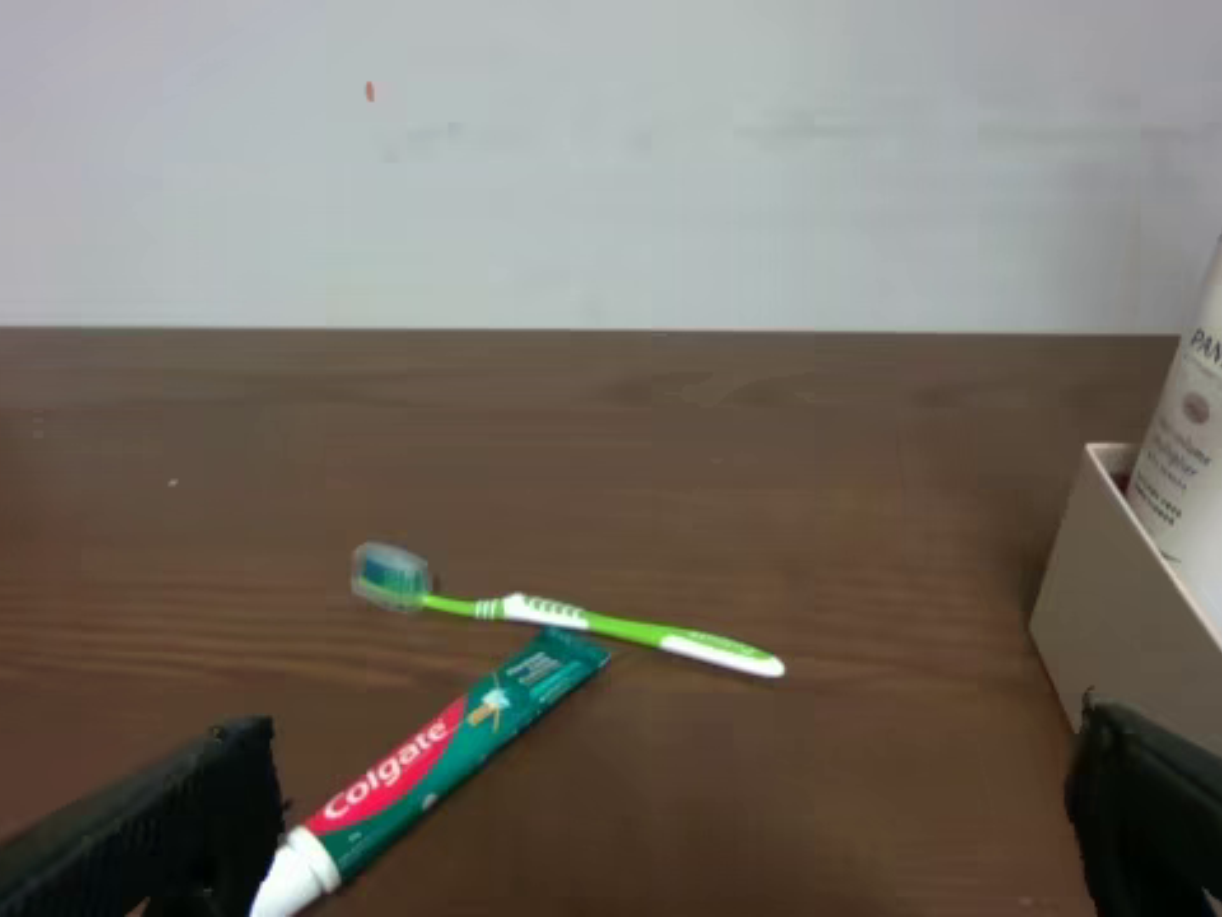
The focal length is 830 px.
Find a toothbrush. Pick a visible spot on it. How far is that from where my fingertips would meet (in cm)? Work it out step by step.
Where the fingertips would meet: pixel (650, 753), depth: about 9.5 cm
Toothbrush: pixel (563, 615), depth: about 34.7 cm
Ahead = object depth - fingertip depth = 34.7 - 9.5 = 25.2 cm
Right of the fingertips: about -3.9 cm
Down from the fingertips: about 3.1 cm
Straight-line distance = sqrt(ahead^2 + right^2 + down^2) = sqrt(25.2^2 + (-3.9)^2 + 3.1^2) = 25.7 cm
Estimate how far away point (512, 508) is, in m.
0.43
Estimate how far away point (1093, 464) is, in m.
0.29
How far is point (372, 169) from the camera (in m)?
0.56
